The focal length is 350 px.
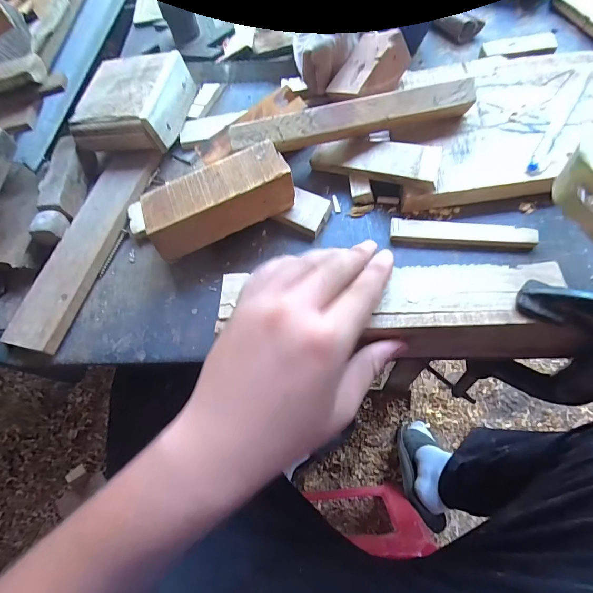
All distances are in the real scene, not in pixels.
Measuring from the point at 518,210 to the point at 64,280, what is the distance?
0.39 m

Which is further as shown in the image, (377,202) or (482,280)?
(377,202)

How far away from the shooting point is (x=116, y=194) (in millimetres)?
336

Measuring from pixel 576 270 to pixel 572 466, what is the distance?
26.7 cm

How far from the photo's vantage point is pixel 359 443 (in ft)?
2.90

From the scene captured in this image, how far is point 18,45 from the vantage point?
39.5cm

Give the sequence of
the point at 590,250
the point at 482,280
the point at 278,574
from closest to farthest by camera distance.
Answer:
the point at 482,280, the point at 590,250, the point at 278,574

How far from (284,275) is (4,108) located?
1.076 ft

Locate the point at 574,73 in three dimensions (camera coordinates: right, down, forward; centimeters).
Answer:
(25.3, -20.2, 32.0)

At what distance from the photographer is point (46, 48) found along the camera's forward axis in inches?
17.10

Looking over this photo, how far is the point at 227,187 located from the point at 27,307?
193mm

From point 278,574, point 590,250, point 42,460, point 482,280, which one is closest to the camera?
point 482,280

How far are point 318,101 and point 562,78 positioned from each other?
22.4 cm

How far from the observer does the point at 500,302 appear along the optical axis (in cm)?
21.7

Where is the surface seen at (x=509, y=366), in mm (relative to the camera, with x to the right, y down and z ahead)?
(173, 57, 287)

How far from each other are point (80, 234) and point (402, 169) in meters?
0.29

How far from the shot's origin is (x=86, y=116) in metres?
0.34

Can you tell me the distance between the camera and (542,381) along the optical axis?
0.895 ft

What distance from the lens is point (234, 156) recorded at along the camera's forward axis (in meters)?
0.28

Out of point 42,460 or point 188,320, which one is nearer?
point 188,320

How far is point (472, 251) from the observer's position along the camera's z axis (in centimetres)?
28.3

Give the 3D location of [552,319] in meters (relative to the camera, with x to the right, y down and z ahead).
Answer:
(0.147, 0.013, 0.204)

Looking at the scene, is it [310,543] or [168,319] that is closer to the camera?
[168,319]
